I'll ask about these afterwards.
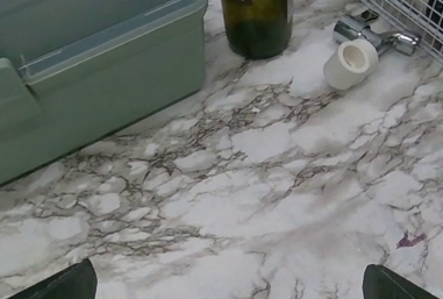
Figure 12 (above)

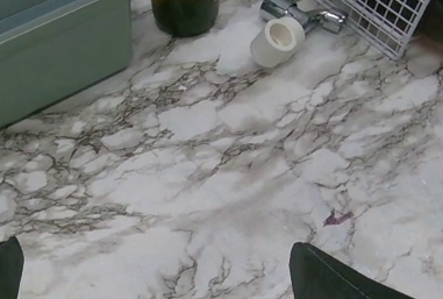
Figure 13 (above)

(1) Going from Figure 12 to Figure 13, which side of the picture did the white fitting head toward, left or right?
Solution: left
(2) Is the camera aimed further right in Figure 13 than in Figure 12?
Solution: yes
